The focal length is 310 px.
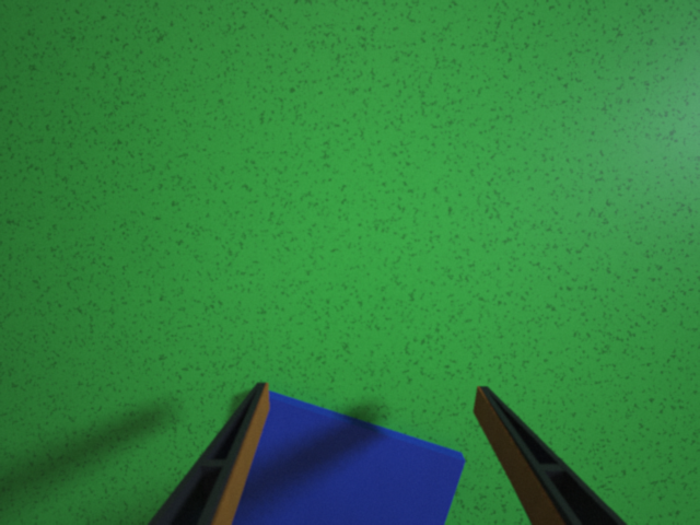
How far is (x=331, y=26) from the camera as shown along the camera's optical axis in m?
0.12

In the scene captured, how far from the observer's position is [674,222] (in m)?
0.11

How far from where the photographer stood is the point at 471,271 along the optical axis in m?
0.12

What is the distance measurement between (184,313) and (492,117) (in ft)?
0.46

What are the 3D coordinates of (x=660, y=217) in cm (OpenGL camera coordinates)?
(11.1, 1.6, -11.1)

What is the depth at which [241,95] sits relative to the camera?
0.391ft

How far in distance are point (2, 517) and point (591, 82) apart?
0.29 meters

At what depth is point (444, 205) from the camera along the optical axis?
0.12 m

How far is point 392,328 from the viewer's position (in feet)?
0.39

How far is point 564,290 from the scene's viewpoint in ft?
0.38

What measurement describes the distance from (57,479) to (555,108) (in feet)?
0.81

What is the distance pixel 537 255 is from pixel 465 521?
106 mm

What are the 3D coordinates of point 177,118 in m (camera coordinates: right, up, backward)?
(-0.067, 0.056, -0.121)

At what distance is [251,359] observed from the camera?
0.405 feet
